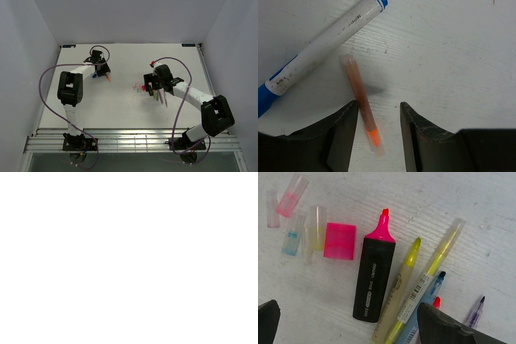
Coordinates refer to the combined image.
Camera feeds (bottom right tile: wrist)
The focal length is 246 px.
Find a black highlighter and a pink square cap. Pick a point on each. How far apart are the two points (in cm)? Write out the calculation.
Black highlighter: at (373, 281), depth ≈ 21.1 cm
Pink square cap: at (339, 240), depth ≈ 21.1 cm
Offset across the image ≈ 4.5 cm
Depth offset = 21.1 - 21.1 = 0.0 cm
Distance = √(offset across the image² + depth offset²) = √(4.5² + 0.0²) = 4.5 cm
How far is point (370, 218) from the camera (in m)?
0.218
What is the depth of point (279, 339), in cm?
24.6
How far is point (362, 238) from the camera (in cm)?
22.2
